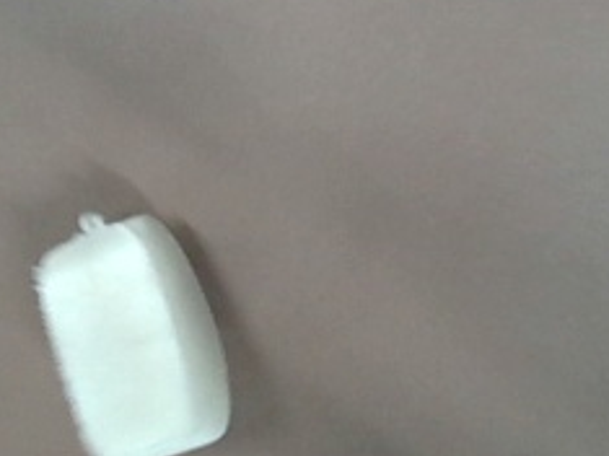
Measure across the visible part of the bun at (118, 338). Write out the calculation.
Actual size ≈ 4.3 cm
Edge pixels: (55, 359), (211, 310)
Size in pixels = √((211 − 55)² + (359 − 310)²) = 164 px
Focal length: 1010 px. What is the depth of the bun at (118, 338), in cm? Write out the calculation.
Distance from the camera = focal length × actual size / size in pixels = 1010 × 4.3 / 164 = 26.5 cm
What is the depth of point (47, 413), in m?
0.309
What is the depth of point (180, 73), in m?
0.288
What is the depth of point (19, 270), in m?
0.302
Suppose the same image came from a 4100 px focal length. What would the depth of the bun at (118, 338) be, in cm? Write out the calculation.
Distance from the camera = focal length × actual size / size in pixels = 4100 × 4.3 / 164 = 107.5 cm
